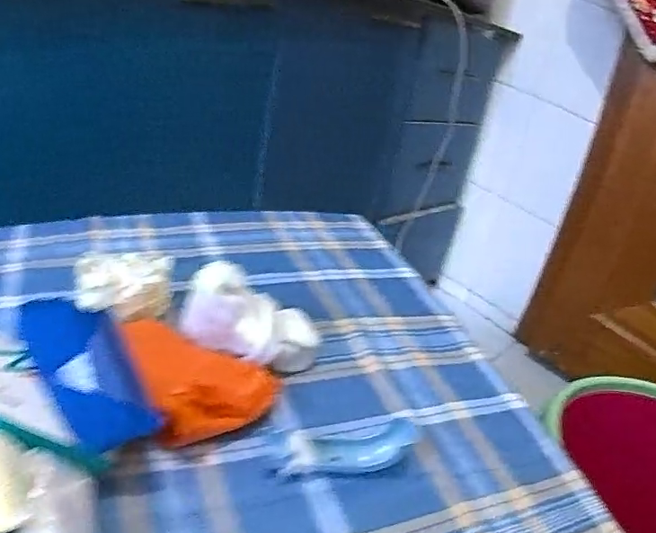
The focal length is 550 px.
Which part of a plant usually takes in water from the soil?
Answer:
The roots.
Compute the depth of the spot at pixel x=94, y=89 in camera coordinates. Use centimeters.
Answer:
61.9 cm
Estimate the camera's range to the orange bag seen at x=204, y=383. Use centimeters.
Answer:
24.8 cm
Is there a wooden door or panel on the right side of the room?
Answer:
Yes, a brown one.
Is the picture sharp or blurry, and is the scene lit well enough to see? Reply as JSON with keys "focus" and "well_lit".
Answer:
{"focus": "blurry", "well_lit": true}
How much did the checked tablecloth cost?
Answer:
Can't tell from the photo.
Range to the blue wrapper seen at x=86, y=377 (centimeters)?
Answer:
20.4 cm
